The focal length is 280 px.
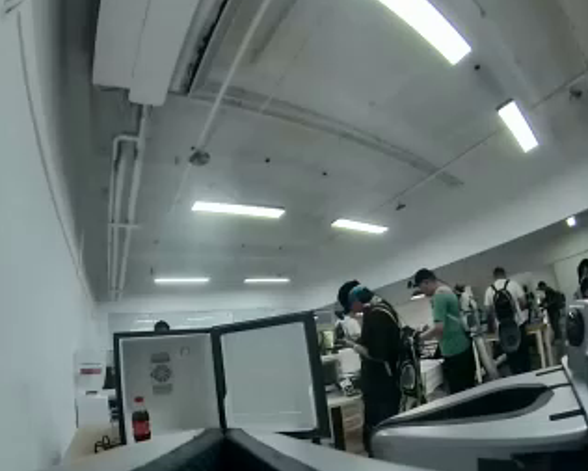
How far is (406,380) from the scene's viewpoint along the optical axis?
1602 millimetres

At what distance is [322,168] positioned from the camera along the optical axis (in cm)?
379.4

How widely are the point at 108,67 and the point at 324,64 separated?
1.71 metres

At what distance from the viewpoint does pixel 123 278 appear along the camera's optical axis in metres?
4.07

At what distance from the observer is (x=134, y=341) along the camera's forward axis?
907 millimetres

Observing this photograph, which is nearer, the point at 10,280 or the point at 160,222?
the point at 10,280

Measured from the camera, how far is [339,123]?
3.11 m

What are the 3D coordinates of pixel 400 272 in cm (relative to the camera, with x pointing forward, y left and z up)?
(535.0, -202.8, -65.1)

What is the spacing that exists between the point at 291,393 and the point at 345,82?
265.3 cm

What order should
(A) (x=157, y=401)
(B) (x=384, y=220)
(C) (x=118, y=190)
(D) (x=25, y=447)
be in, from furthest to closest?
(B) (x=384, y=220) > (C) (x=118, y=190) > (A) (x=157, y=401) > (D) (x=25, y=447)

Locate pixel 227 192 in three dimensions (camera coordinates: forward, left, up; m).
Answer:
(3.807, 0.879, 0.602)

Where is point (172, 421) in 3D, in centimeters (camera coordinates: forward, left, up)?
(98.7, 51.3, -82.6)

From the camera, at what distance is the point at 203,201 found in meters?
3.24

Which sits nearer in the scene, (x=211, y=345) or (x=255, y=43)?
(x=211, y=345)

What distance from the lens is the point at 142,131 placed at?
6.529ft

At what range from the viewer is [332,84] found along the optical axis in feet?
8.56

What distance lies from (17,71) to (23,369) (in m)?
1.21

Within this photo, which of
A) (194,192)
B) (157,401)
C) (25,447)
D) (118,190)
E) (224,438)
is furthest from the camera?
(194,192)

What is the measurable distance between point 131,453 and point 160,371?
4.108ft

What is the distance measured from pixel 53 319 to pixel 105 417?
1213 millimetres

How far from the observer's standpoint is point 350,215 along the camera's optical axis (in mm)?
4904

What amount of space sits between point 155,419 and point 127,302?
3786 mm
